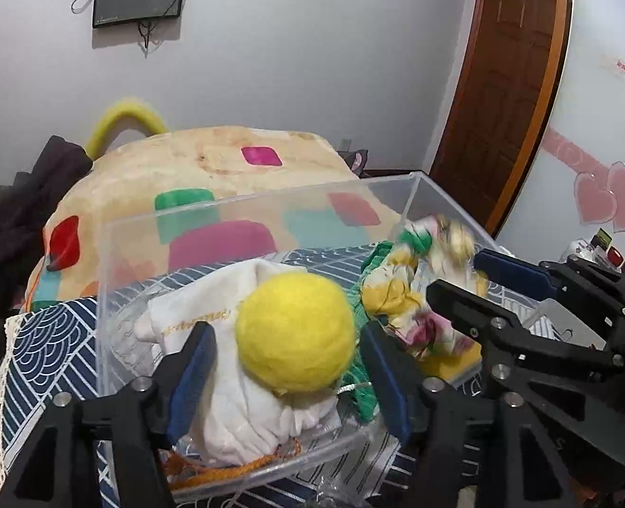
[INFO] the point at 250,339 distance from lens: 10 centimetres
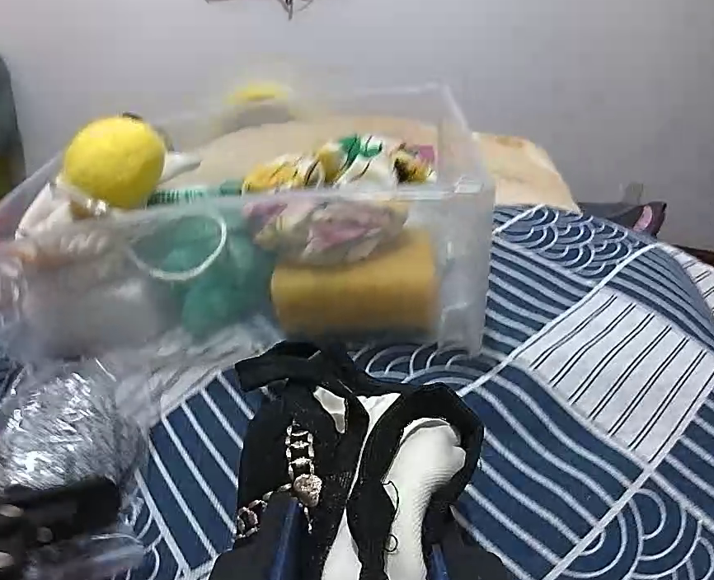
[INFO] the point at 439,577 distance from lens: 8 centimetres
